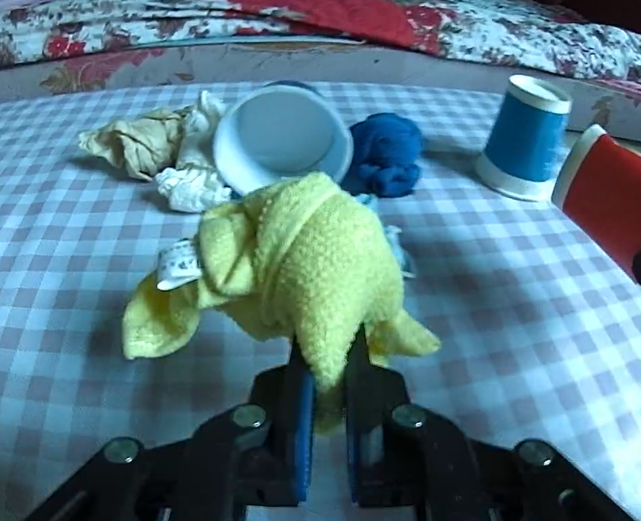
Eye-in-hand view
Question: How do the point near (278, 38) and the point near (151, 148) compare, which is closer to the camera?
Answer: The point near (151, 148).

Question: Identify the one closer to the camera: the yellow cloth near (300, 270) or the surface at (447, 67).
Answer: The yellow cloth near (300, 270).

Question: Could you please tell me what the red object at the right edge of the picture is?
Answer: It appears to be a red cup with a white rim, lying on its side.

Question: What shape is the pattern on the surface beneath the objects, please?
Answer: The pattern is made up of small squares.

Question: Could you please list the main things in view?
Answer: Cloths, cups, checkered fabric, floral fabric, gripper

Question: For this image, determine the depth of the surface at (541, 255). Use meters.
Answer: 0.254 m.

